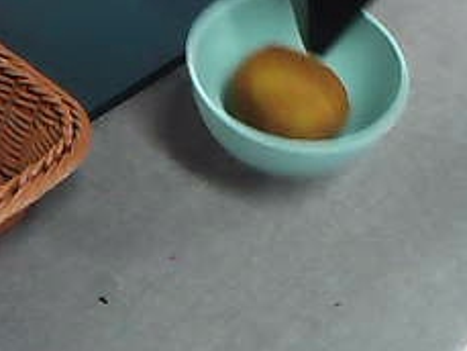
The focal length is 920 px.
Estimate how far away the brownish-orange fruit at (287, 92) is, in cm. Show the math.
True size ~ 6.7 cm
Opposite edges: (236, 77), (347, 111)
Apparent size = sqrt((347 - 236)**2 + (111 - 77)**2) = 116 px
Distance from the camera = focal length * true size / apparent size = 920 * 6.7 / 116 = 53.1 cm
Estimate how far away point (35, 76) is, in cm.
48.8
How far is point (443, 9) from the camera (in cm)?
68.2
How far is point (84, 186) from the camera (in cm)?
52.4
